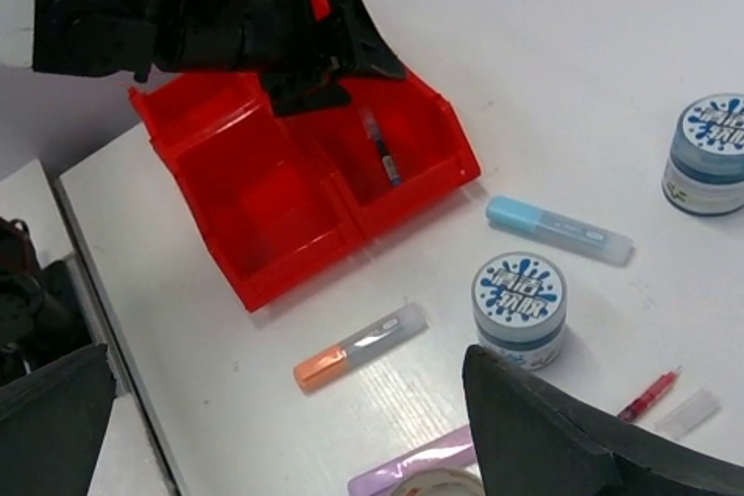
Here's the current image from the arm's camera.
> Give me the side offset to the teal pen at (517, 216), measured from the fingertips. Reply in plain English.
179 millimetres right.
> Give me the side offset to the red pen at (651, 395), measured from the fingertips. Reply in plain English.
242 millimetres right.
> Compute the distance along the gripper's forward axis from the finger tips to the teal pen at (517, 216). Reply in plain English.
Still 295 millimetres.
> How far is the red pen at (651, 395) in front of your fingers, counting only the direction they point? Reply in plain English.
132 millimetres forward.
